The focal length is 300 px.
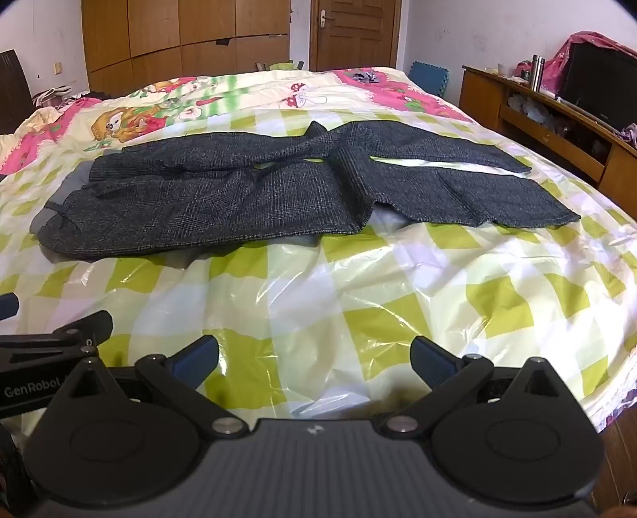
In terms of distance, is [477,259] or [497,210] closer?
[477,259]

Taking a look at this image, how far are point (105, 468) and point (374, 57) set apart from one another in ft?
10.370

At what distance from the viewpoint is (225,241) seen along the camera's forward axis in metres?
0.268

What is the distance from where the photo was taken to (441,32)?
1681 millimetres

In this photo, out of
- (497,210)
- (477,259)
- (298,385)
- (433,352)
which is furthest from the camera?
(497,210)

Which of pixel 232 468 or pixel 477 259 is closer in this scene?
pixel 232 468

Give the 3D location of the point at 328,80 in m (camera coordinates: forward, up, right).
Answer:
(0.858, 0.642, 0.044)

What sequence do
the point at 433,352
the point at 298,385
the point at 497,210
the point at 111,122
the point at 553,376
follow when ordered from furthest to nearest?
the point at 111,122 > the point at 497,210 > the point at 298,385 > the point at 433,352 > the point at 553,376

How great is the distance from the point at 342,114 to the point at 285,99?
0.641 feet

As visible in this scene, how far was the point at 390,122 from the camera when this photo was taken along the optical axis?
48.0 centimetres

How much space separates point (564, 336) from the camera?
18.9 centimetres

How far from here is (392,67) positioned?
240.5 cm

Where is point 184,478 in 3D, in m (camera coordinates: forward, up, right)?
(0.040, -0.037, -0.023)

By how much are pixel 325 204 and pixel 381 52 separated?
9.524ft

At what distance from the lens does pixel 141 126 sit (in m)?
0.594

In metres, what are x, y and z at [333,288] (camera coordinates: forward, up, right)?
(0.232, -0.014, 0.014)

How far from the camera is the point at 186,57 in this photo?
1.619 meters

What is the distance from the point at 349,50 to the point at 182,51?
1.521 meters

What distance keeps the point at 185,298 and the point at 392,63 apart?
3.121 meters

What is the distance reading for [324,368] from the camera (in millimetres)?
185

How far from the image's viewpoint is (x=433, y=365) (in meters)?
0.107

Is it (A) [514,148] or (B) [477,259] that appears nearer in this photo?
(B) [477,259]

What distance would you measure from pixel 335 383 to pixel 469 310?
0.120m
